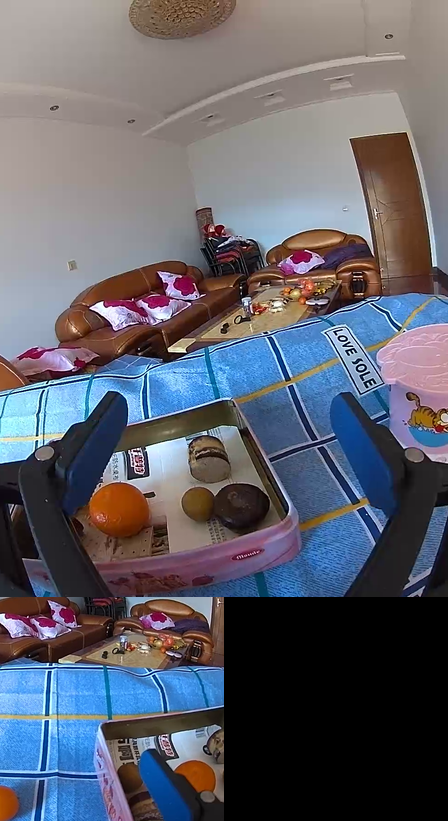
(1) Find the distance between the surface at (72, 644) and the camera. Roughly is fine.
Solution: 230 cm
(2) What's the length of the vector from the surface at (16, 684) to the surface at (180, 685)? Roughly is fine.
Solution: 24 cm
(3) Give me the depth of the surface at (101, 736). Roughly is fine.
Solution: 20 cm
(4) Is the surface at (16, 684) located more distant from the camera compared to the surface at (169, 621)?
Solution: nope
